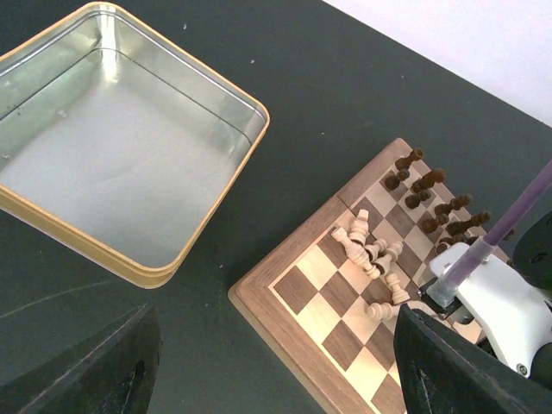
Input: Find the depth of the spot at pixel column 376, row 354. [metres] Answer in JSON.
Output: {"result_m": 0.292}
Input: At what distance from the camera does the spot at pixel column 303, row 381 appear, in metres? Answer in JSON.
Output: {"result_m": 0.276}
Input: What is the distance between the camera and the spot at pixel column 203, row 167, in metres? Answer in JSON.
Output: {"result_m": 0.324}
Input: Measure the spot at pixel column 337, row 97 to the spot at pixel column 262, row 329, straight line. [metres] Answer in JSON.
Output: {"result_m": 0.310}
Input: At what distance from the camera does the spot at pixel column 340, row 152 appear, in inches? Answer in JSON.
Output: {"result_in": 15.9}
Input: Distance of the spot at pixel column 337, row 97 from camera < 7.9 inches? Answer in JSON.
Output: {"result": false}
